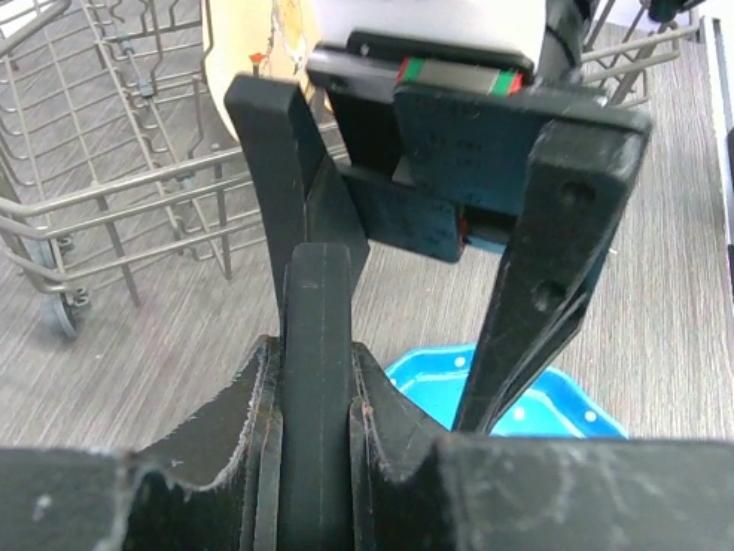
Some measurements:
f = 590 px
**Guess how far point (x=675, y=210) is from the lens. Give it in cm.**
53.0

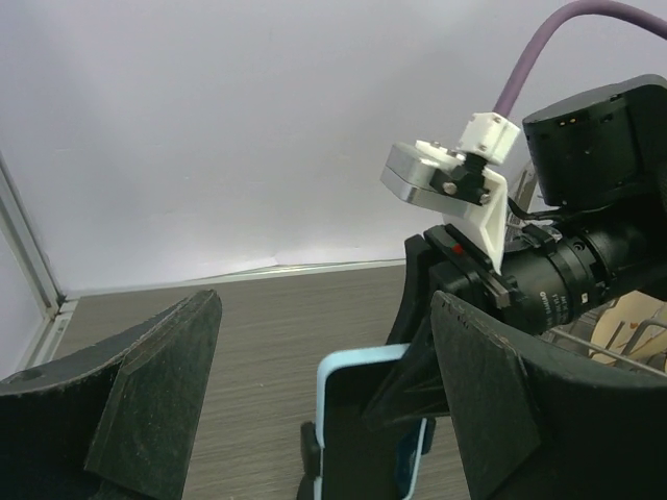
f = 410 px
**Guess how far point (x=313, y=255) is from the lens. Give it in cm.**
76.5

